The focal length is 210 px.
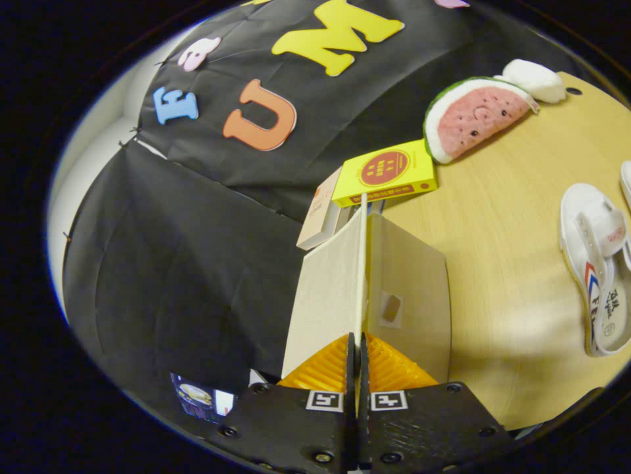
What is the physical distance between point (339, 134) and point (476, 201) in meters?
0.579

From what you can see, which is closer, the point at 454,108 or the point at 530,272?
the point at 530,272

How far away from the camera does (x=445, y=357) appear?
0.655 ft

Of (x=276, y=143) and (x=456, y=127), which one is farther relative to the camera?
(x=276, y=143)

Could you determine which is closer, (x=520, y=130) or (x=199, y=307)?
(x=520, y=130)

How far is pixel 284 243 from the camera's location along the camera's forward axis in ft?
3.637

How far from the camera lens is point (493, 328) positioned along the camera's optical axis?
0.565 ft

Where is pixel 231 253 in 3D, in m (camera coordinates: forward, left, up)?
(0.994, 0.422, -0.087)

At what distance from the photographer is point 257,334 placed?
95.0 cm

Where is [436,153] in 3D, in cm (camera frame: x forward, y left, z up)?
(37.2, -25.1, 21.3)

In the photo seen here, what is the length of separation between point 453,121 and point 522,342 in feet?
1.466

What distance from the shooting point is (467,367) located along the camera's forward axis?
0.172m

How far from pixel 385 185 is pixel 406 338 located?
0.378 metres

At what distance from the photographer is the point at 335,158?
790 millimetres

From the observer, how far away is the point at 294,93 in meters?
0.580

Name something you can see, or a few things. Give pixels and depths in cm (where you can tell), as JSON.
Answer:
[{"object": "table", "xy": [502, 237], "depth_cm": 22.0}, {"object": "yellow box", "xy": [387, 173], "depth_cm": 46.7}, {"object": "watermelon plush", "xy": [472, 122], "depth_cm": 26.3}, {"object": "white plush", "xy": [534, 79]}, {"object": "storage box lid", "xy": [361, 263]}]

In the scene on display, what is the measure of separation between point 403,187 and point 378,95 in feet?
1.354

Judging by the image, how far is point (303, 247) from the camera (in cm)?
68.7
